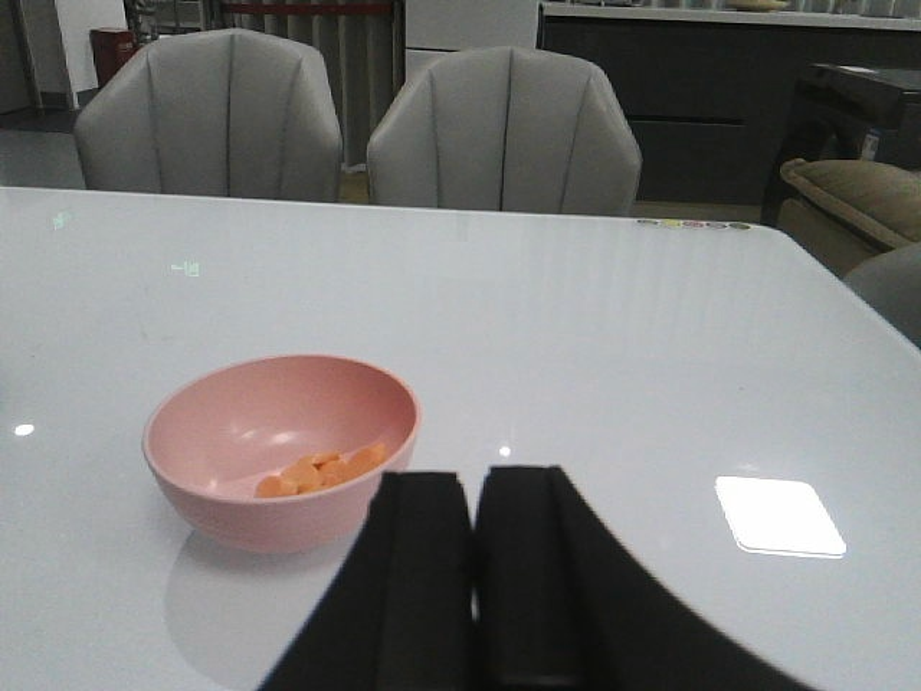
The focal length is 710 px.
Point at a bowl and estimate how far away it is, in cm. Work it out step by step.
Location: (245, 421)
Edges: (165, 495), (416, 402)
Size in pixels = √((416 − 165)² + (495 − 402)²) = 268 px
True size ≈ 13.0 cm
Depth = focal length × true size ÷ size in pixels = 710 × 13.0 ÷ 268 = 34.4 cm
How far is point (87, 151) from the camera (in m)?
1.255
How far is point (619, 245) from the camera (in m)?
0.804
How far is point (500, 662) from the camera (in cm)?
7.2
